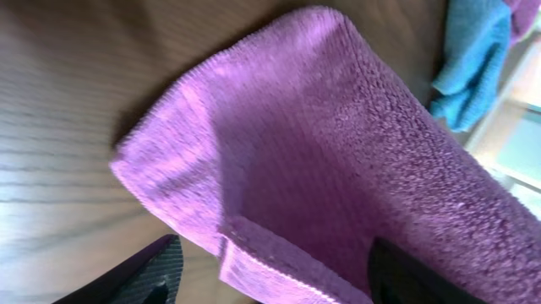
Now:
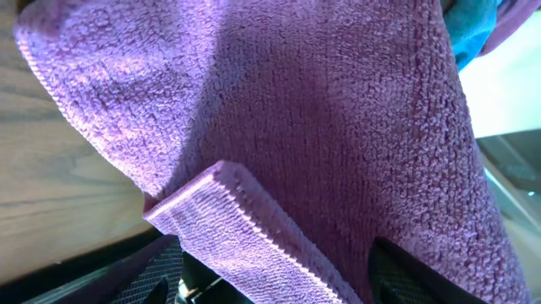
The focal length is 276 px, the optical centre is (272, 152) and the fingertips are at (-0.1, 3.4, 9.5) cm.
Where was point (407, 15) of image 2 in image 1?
[341, 61]
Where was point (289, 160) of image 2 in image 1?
[309, 198]
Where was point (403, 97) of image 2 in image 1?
[361, 117]
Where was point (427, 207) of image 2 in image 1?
[412, 195]
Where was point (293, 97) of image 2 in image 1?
[294, 149]
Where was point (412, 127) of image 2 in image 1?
[375, 135]
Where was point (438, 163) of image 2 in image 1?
[403, 155]
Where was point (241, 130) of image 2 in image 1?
[267, 187]
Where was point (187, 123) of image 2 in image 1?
[222, 192]
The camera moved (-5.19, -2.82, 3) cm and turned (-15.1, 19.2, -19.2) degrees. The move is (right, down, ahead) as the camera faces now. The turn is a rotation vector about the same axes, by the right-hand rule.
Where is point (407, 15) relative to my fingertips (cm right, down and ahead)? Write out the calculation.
In image 1: (341, 61)
Lens distortion: small
Corrected for the turn = (341, 61) rotated by (15.1, -19.2, 19.2) degrees = (291, -6)
Shift in x = 291 − 407 = -116 px
Pixels from centre = 291 − 272 = 19 px
Depth = (focal length × move right − pixels from centre × move ahead) / shift = (276 × (-5.19) − 19 × 3) / (-116) = (-1432.44 − 57) / (-116) = -1489.44 / (-116) = 12.8 cm
Right of the camera ≈ 6.3 cm
Down from the camera ≈ -6.5 cm
Offset = (right, down, depth) − fingertips = (6.3, -6.5, 12.8) − (-0.1, 3.4, 9.5) = (6.4, -9.9, 3.3) cm
Between the fingers? no
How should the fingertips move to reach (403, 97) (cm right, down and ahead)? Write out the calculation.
In image 1: (361, 117)
Lens distortion: small
Corrected for the turn = (361, 117) rotated by (15.1, -19.2, 19.2) degrees = (288, 61)
Shift in x = 288 − 403 = -115 px
Pixels from centre = 288 − 272 = 16 px
Depth = (focal length × move right − pixels from centre × move ahead) / shift = (276 × (-5.19) − 16 × 3) / (-115) = (-1432.44 − 48) / (-115) = -1480.44 / (-115) = 12.9 cm
Right of the camera = (x − centre x) × depth / focal length = (403 − 272) × 12.9 / 276 = 6.1 cm
Down from the camera = (y − centre y) × depth / focal length = (97 − 152) × 12.9 / 276 = -2.6 cm
Offset = (right, down, depth) − fingertips = (6.1, -2.6, 12.9) − (-0.1, 3.4, 9.5) = (6.2, -6.0, 3.4) cm
Between the fingers? no
